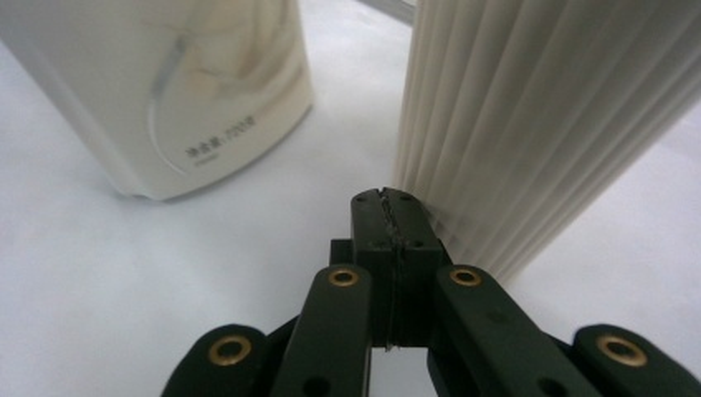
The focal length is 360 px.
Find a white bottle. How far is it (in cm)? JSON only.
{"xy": [171, 76], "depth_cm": 11.1}
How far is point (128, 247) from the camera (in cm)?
14.1
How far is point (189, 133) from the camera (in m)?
0.129
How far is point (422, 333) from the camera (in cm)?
7.9
